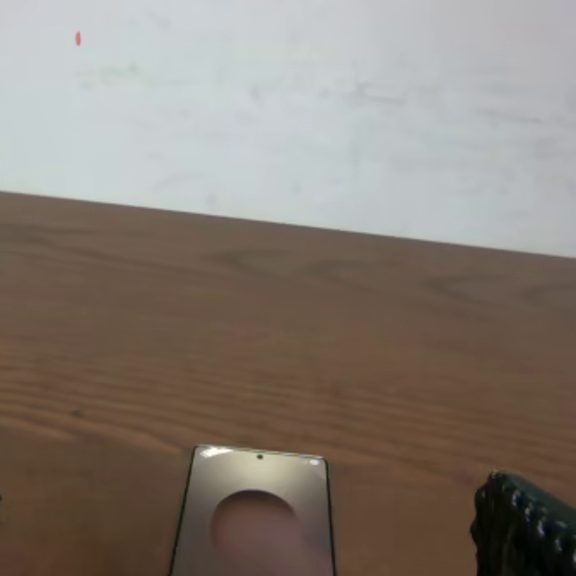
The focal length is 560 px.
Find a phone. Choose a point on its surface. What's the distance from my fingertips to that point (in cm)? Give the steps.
Where the fingertips would meet: pixel (229, 504), depth ≈ 9.5 cm
Phone: pixel (252, 563), depth ≈ 26.5 cm
Forward = object depth - fingertip depth = 26.5 - 9.5 = 17.0 cm
Right of the fingertips ≈ 0.9 cm
Down from the fingertips ≈ 8.8 cm
Distance = √(forward² + right² + down²) = √(17.0² + 0.9² + 8.8²) = 19.2 cm
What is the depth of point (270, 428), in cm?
34.3
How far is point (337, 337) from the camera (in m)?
0.435
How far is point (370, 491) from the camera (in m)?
0.309
